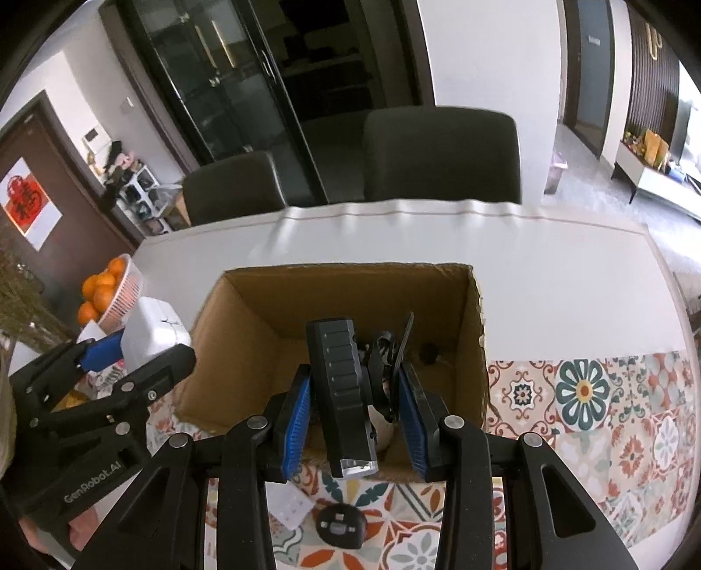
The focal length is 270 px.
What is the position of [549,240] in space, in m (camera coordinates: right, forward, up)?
(0.325, 0.356, 0.102)

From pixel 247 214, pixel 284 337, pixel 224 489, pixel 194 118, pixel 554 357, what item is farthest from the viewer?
pixel 194 118

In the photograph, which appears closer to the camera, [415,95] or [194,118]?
[415,95]

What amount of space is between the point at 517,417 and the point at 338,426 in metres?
0.25

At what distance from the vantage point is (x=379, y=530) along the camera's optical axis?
214 mm

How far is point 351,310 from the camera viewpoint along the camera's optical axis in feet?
0.86

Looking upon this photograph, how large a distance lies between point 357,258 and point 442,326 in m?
0.21

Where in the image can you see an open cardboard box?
[475,342]

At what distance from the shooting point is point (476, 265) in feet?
1.20

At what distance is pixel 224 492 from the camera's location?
4.7cm

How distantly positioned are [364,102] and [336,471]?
3362 millimetres

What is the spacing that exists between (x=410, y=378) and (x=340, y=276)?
131mm

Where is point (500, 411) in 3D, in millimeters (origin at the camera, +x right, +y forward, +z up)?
(164, 255, -123)

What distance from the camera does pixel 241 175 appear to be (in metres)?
0.56

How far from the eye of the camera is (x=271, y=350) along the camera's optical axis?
33.8 centimetres

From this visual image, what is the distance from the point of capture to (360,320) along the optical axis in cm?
27.7

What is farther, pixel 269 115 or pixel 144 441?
pixel 269 115

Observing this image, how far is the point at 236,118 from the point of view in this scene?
47.75 inches
